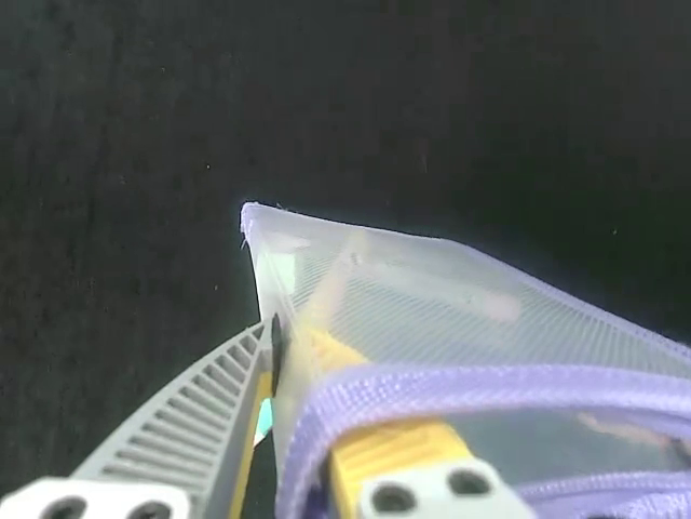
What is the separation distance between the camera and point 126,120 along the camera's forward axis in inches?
10.84

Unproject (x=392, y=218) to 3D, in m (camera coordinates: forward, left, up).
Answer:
(0.295, -0.036, 0.020)

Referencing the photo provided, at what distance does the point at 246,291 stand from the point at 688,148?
0.300m

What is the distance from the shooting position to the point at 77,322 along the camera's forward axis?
10.61 inches

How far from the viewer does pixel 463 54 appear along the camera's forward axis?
303 millimetres

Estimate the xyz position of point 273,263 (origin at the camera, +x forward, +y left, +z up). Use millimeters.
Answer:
(210, 26, -4)

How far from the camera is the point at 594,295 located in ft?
1.022

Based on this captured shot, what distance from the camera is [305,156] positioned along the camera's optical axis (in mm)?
288

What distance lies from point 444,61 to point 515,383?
0.245 metres

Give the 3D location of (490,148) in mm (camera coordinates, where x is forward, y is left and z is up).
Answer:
(304, -97, 64)

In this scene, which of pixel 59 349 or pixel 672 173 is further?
pixel 672 173

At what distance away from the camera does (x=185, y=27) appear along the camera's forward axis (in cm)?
28.1

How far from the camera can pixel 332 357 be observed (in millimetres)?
109

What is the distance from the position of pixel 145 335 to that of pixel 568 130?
0.284 meters

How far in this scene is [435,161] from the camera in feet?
0.981

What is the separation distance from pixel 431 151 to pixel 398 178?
0.086 ft

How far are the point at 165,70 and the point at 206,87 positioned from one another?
0.024 meters

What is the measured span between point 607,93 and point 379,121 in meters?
0.151

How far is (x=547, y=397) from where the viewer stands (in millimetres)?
107

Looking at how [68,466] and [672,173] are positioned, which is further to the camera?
[672,173]
